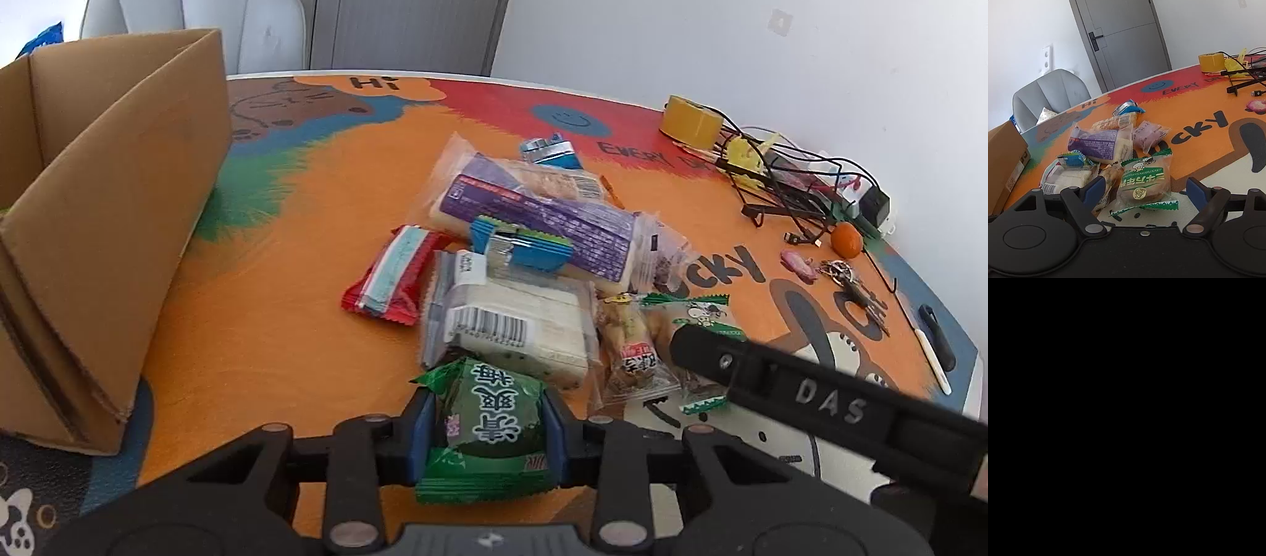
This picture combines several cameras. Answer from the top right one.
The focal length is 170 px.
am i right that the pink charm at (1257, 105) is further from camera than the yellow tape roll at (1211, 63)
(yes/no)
No

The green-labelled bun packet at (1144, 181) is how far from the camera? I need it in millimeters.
148

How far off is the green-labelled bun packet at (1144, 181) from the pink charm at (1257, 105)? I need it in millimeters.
215

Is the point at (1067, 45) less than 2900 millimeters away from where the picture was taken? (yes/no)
Yes

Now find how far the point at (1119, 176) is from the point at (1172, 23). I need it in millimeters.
1552

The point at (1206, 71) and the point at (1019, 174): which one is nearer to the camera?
point at (1019, 174)

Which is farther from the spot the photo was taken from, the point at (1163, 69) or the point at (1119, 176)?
point at (1163, 69)

